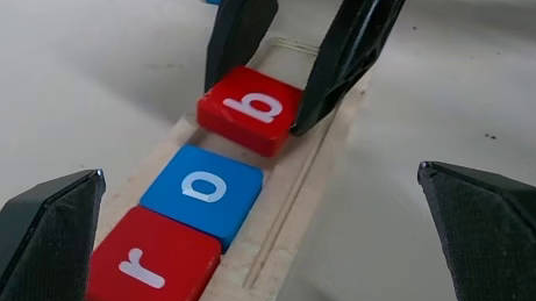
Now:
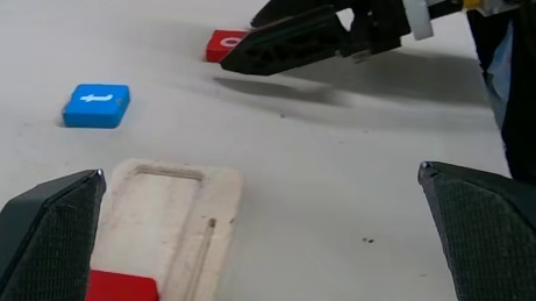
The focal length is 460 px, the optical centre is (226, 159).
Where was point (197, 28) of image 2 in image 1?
out of view
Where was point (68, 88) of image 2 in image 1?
out of view
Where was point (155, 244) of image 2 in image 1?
hidden
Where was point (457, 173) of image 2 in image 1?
on the gripper
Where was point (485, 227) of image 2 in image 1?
on the gripper
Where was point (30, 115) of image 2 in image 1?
out of view
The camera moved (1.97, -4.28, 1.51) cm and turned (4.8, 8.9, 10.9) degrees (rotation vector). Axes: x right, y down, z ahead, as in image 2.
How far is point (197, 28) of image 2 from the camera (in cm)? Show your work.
Match in image 1: out of view, so can't triangulate
Estimated depth ≈ 33.9 cm
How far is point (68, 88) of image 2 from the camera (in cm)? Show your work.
Match in image 1: out of view, so can't triangulate
Estimated depth ≈ 27.6 cm
